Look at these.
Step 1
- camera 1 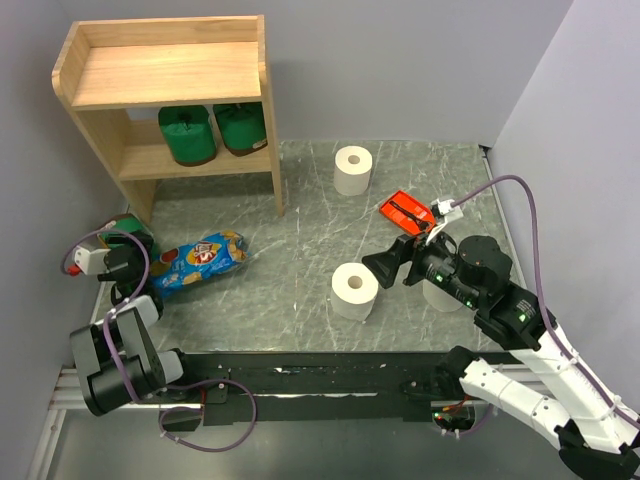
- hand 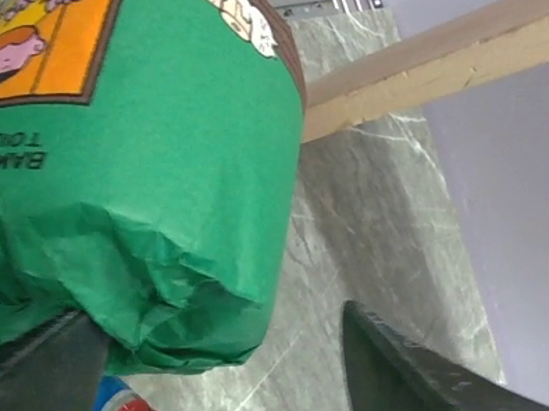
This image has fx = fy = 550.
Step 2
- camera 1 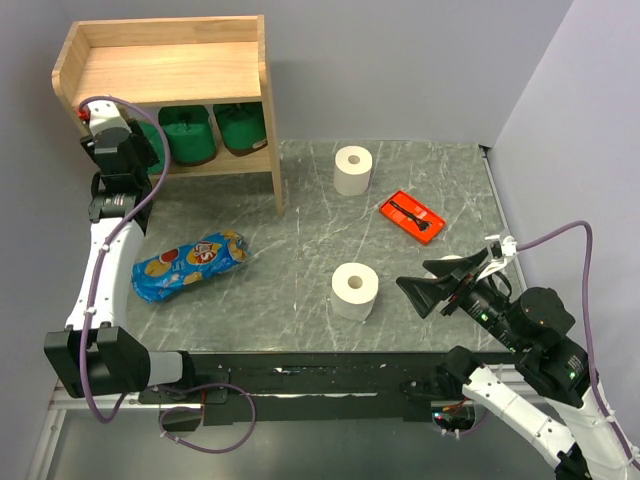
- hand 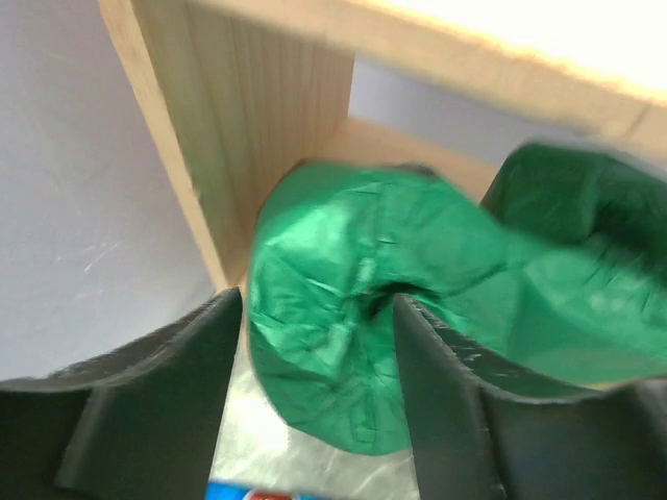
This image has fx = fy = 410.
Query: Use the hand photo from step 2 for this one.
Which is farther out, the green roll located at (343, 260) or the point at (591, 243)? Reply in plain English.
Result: The point at (591, 243) sits farther back.
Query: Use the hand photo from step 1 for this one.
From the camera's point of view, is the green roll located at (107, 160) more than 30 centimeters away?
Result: No.
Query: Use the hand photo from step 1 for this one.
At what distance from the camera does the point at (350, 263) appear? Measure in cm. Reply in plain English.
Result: 39.8 centimeters.
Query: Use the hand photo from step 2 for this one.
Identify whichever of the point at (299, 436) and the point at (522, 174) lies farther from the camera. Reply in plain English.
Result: Farther: the point at (299, 436)
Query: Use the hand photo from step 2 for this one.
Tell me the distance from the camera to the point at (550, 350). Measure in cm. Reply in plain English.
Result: The point at (550, 350) sits about 19.1 centimeters away.
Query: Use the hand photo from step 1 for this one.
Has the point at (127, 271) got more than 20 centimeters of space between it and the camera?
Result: No.
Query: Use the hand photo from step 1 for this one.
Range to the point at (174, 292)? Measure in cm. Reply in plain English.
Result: Maybe 13.2 centimeters.
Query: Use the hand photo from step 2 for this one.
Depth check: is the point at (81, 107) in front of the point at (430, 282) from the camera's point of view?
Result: No.
